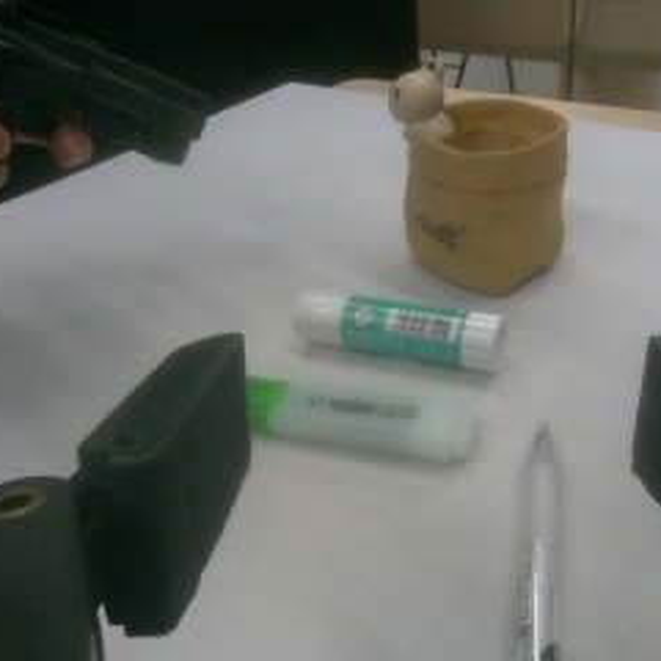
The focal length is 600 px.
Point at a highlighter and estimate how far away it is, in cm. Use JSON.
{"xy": [406, 425], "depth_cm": 22.5}
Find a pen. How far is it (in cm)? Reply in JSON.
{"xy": [541, 477], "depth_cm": 20.5}
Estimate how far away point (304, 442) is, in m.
0.245
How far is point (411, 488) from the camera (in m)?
0.220
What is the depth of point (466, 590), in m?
0.187
